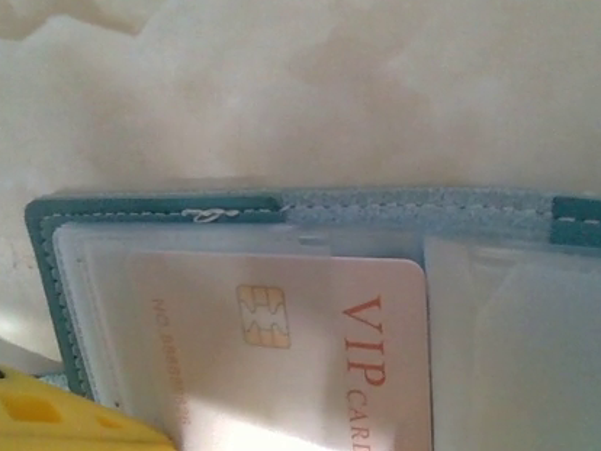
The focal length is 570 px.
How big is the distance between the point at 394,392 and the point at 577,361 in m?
0.029

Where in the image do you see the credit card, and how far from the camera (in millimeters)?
(298,334), 96 millimeters

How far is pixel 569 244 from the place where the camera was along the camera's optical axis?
80 mm

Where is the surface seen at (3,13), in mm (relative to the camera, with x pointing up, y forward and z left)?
(39, 110, 54)

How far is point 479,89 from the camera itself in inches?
3.13

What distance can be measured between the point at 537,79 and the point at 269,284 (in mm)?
51

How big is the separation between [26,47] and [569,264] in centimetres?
10.1

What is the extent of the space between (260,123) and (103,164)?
0.035 meters

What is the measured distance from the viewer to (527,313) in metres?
0.084

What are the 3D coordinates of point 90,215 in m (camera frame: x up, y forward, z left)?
(0.002, 0.112, 0.040)

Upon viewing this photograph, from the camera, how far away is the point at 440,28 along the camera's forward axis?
0.079m

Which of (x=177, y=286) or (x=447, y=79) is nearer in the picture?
(x=447, y=79)

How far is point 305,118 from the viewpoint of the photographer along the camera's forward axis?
0.300 ft

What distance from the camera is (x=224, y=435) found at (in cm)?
10.8

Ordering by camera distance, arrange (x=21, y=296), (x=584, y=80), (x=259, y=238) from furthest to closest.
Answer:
(x=21, y=296)
(x=259, y=238)
(x=584, y=80)

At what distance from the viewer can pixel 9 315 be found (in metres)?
0.136

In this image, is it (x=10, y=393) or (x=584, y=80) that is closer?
(x=584, y=80)

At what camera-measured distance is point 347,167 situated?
0.091m
